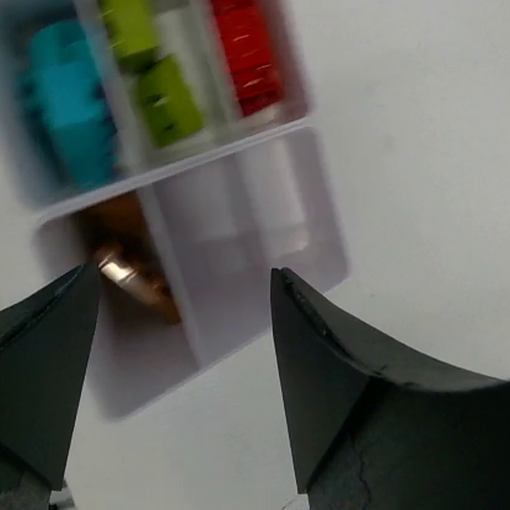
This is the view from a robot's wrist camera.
[request] Which side of the photo, bottom or top, should a crop start from so that the blue brick at (69,106) disappears before the orange brick at (133,270)?
[reply] Top
[request] If the image is split into two equal columns numbered 0 and 1 from the left, which holds the orange brick at (133,270), column 0 or column 1?
[reply] Column 0
[request] For a person facing the camera, which one is on their right, the red brick at (248,38) or the orange brick at (133,270)?
[reply] The orange brick
[request] If this photo were flipped upside down, would the red brick at (248,38) appear above the orange brick at (133,270)?
[reply] No
[request] To push the blue brick at (69,106) toward the gripper, which side of it should your hand go on, left or right, as seen from the camera?
[reply] Left
